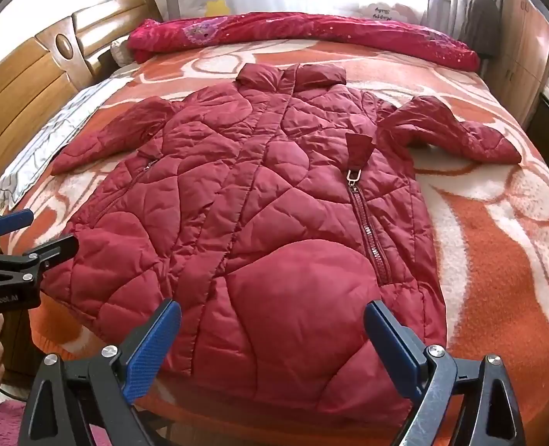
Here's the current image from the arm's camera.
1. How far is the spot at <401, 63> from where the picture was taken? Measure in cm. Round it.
~63 cm
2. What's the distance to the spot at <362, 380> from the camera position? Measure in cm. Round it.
~13 cm
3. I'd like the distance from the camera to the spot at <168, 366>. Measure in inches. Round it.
~6 in
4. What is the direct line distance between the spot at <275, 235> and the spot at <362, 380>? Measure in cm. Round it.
~15 cm
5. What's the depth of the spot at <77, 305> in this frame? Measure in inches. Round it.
~7 in
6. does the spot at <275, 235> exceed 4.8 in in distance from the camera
yes
